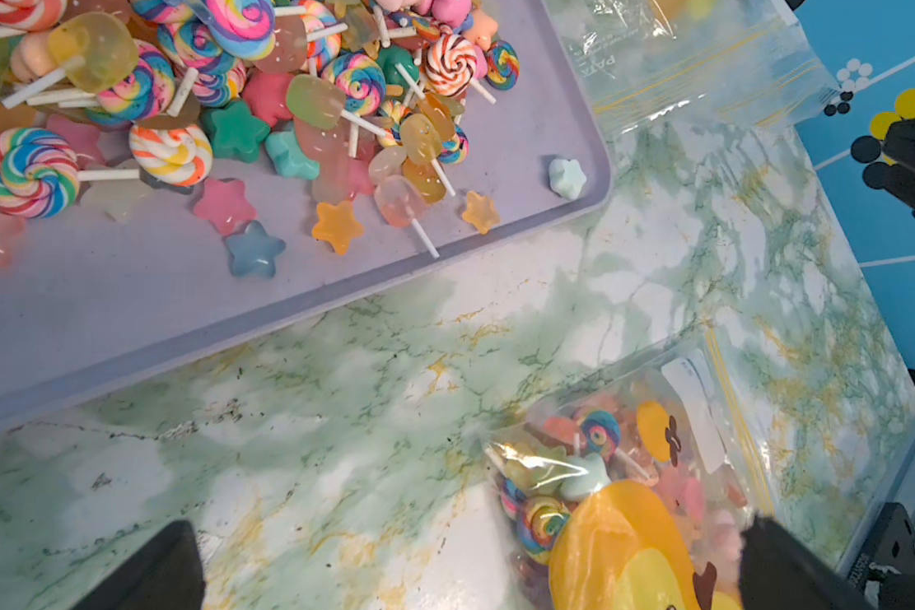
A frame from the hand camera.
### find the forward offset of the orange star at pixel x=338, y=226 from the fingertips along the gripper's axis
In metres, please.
0.151 metres in the pointing direction.

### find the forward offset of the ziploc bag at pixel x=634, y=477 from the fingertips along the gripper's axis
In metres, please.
0.122 metres in the pointing direction.

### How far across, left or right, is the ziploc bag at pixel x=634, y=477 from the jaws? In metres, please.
0.082 metres right, more or less.

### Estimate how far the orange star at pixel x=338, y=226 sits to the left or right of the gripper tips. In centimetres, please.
From here, 5.2 centimetres left.

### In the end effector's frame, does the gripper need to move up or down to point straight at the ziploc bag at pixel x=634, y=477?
Go down.

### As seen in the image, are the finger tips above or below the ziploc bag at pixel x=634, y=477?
In the image, the finger tips are below the ziploc bag at pixel x=634, y=477.

